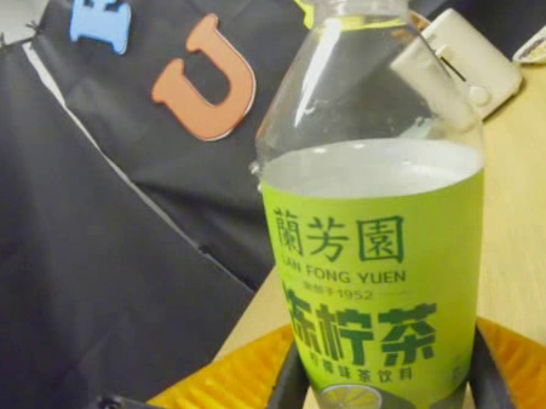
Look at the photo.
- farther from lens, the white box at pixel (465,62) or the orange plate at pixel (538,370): the white box
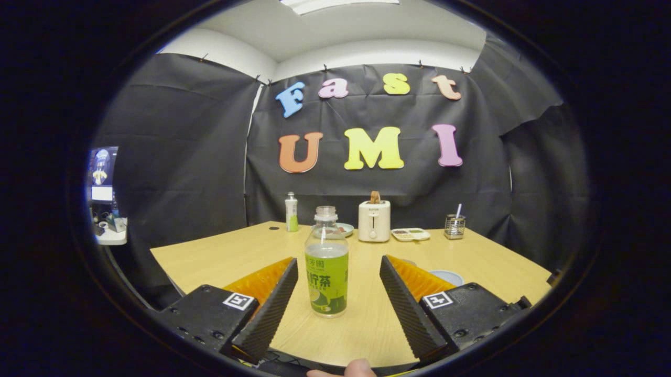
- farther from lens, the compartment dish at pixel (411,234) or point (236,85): point (236,85)
